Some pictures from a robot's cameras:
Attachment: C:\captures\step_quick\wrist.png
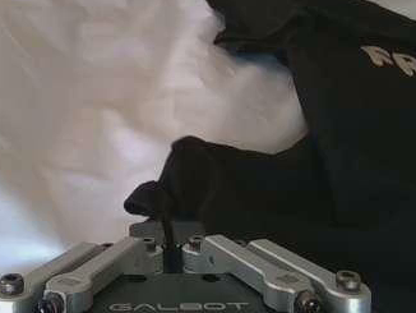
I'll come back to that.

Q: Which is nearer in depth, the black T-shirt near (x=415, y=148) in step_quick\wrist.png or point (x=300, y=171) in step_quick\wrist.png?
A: point (x=300, y=171) in step_quick\wrist.png
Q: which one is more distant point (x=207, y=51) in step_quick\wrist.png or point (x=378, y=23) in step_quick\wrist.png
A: point (x=378, y=23) in step_quick\wrist.png
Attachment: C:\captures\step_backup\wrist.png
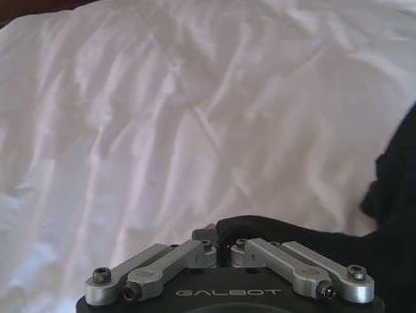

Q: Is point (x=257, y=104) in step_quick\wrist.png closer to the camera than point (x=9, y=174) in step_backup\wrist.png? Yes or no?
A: Yes
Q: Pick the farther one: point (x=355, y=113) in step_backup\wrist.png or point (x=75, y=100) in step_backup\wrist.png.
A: point (x=75, y=100) in step_backup\wrist.png
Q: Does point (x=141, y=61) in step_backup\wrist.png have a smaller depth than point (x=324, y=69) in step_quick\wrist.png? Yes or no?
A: No
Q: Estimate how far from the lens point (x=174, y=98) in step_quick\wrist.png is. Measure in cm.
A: 39.2
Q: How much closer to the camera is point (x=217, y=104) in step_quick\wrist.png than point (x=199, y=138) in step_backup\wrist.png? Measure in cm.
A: 22.8
